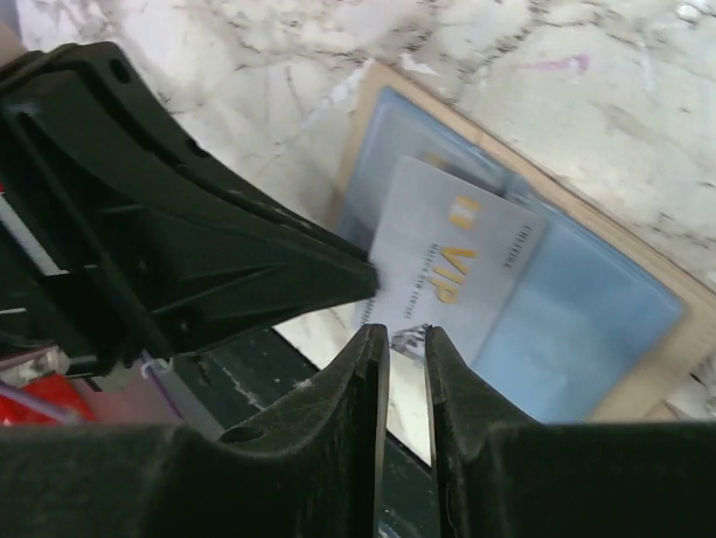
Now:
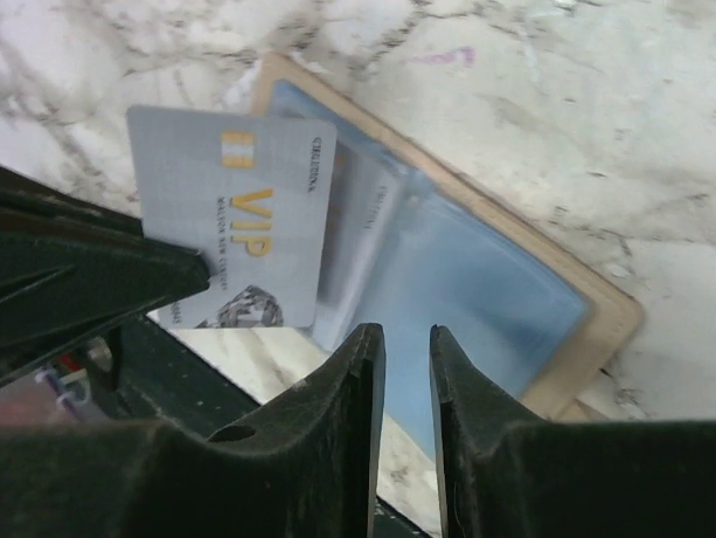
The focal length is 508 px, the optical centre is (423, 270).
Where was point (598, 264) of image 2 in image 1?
[700, 272]
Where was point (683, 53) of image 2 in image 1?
out of view
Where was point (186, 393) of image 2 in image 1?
[265, 370]
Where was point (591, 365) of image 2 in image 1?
[681, 370]
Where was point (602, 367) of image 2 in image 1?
[693, 373]
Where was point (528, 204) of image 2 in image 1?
[631, 209]
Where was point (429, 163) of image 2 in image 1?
[527, 166]
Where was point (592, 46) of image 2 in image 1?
[714, 58]
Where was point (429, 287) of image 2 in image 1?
[521, 284]
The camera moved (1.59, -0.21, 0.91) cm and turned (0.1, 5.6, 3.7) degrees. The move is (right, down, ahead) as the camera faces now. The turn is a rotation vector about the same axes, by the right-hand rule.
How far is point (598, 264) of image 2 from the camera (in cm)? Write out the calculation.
Match in image 1: (700, 272)
Lens distortion: small
With the camera's turn undone = (700, 272) rotated by (-0.1, -5.6, -3.7) degrees = (638, 257)
Parallax in x = 638 − 598 = 40 px
Pixels from centre = 638 − 423 = 215 px
Depth = (focal length × move right − pixels from centre × move ahead) ÷ parallax = (508 × 1.59 − 215 × 0.91) ÷ 40 = (807.72 − 195.65) ÷ 40 = 612.07 ÷ 40 = 15.3 cm
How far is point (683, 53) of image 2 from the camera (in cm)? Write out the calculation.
Match in image 1: out of view, so can't triangulate
Estimated depth ≈ 12.0 cm
